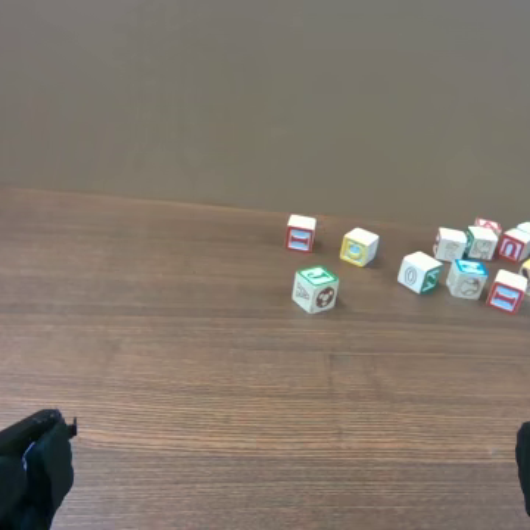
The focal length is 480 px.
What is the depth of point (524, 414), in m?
0.359
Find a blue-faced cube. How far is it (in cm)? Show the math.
Position in the image: (314, 295)
Opposite edges: (315, 267), (315, 312)
Apparent span = 312 - 267 = 45 px
Physical span ~ 4.2 cm
Distance from the camera = focal length * physical span / apparent span = 480 * 4.2 / 45 = 44.8 cm
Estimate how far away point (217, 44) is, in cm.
52.7
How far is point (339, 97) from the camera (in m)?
0.566
